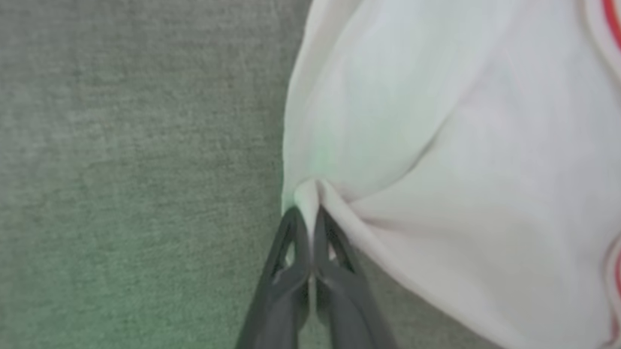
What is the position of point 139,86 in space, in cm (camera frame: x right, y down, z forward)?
(-4.3, -2.2, 9.2)

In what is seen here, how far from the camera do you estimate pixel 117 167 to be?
0.094m

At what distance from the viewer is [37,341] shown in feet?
0.315

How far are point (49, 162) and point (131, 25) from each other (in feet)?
0.132

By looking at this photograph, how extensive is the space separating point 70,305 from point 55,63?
2.46 inches

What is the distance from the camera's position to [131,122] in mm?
93

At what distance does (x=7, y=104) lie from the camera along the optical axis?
0.286ft

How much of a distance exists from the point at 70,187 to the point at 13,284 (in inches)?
1.15

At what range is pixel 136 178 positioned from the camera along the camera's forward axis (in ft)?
0.312

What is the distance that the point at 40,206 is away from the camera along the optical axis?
0.303 ft

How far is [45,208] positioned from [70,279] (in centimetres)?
2.0

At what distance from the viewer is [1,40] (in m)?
0.084

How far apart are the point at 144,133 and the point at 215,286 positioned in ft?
0.147

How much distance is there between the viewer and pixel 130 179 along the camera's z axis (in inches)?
3.73

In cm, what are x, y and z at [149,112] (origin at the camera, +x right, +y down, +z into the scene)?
(-4.1, -1.6, 9.3)

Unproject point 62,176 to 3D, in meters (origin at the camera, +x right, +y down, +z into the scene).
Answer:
(-0.063, 0.000, 0.092)

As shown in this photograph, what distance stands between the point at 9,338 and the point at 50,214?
35mm

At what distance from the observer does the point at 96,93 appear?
9.0 cm
